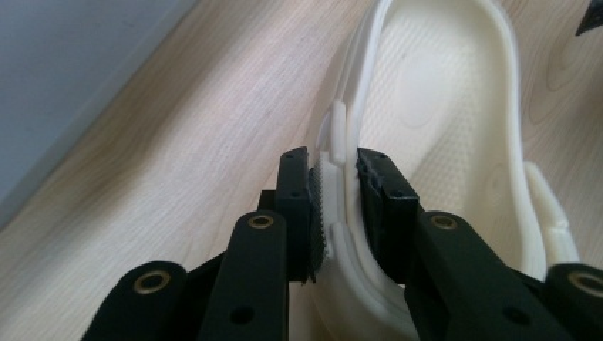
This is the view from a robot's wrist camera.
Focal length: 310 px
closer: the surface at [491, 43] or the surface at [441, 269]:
the surface at [441, 269]
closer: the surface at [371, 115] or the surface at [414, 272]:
the surface at [414, 272]
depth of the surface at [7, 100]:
14.8 cm
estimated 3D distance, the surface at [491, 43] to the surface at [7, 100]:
23.1 cm
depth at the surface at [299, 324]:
16.1 cm
